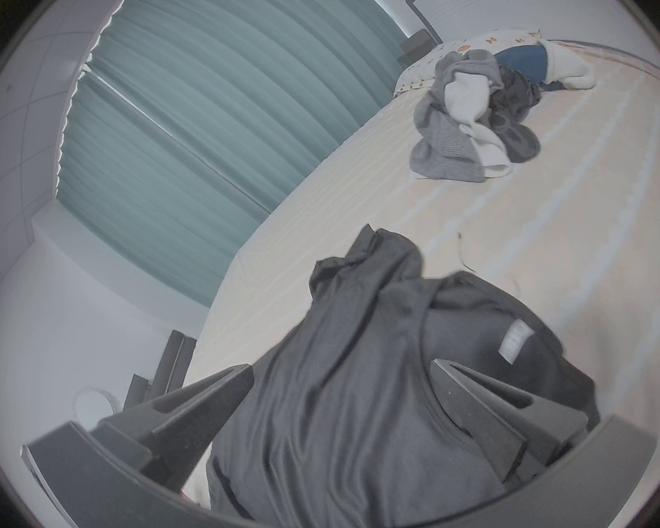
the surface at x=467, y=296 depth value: 0.15 metres
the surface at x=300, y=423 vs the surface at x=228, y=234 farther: the surface at x=228, y=234
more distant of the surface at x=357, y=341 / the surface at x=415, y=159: the surface at x=415, y=159
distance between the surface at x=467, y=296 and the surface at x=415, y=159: 0.27 metres
